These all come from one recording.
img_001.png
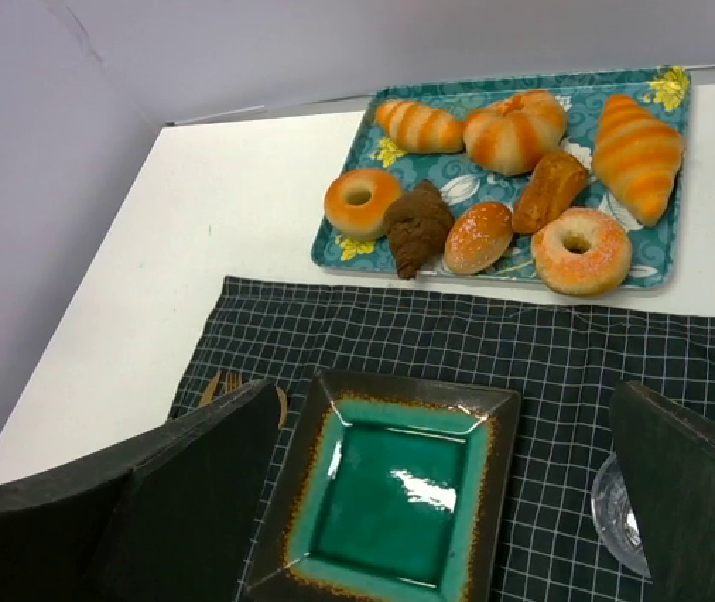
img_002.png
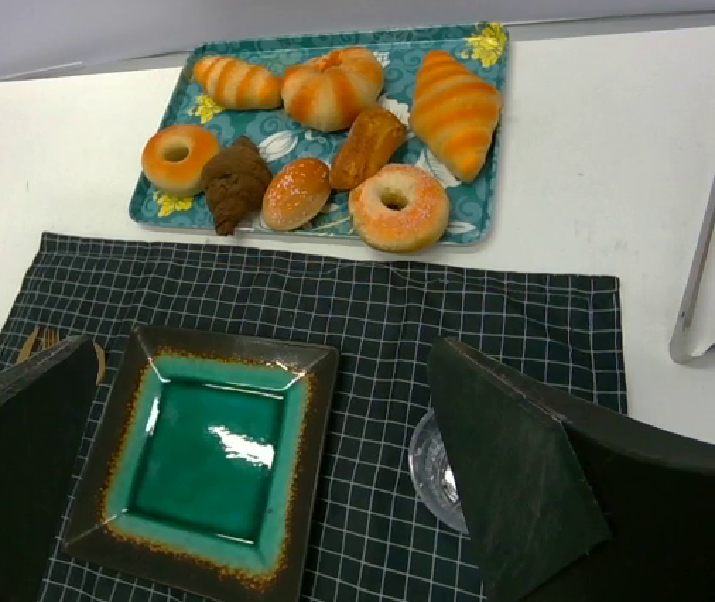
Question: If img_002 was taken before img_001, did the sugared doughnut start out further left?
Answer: Yes

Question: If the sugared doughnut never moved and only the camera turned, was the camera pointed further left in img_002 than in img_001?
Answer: No

